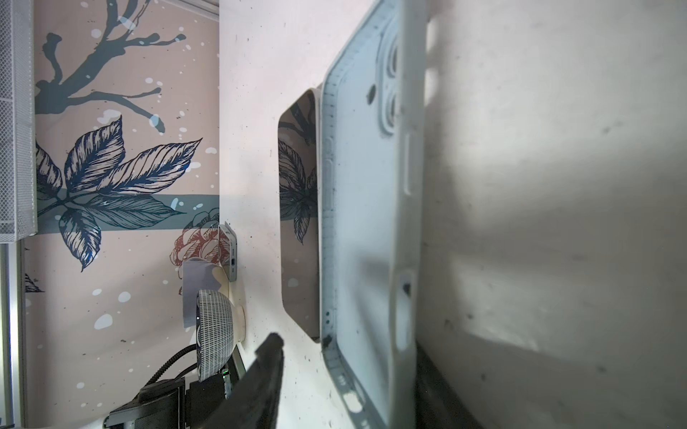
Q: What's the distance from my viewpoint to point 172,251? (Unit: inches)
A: 24.7 in or so.
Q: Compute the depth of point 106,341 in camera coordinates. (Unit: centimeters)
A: 57.0 cm, roughly.
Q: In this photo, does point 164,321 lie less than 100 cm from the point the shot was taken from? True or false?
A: true
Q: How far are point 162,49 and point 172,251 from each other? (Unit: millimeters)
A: I'd say 472 mm.
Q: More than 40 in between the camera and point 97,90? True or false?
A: false
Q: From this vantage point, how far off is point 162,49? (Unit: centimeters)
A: It's 59.0 cm away.
